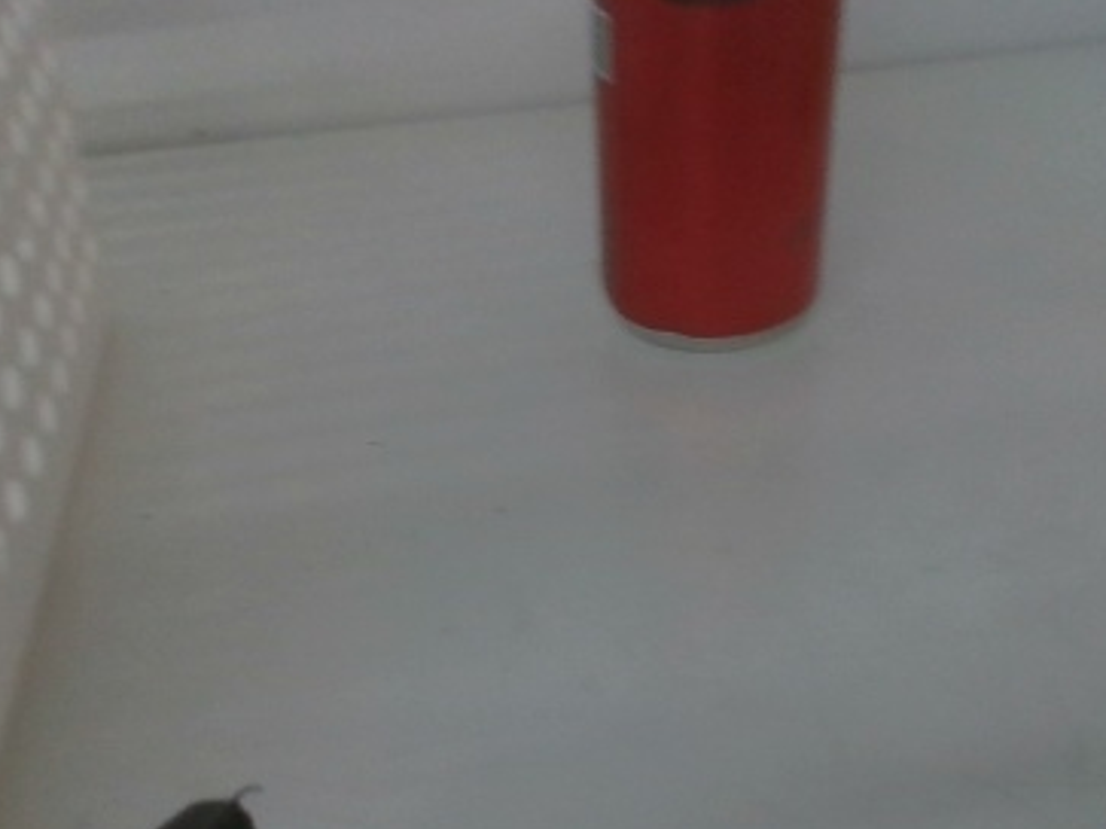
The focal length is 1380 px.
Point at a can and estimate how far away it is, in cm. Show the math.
Position in the image: (717, 163)
Endpoints: (601, 167), (827, 167)
Apparent size = 827 - 601 = 226 px
Actual size ~ 5.3 cm
Distance = focal length * actual size / apparent size = 1380 * 5.3 / 226 = 32.4 cm
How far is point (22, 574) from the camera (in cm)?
25.9
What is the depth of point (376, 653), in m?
0.28
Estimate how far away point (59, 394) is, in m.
0.29
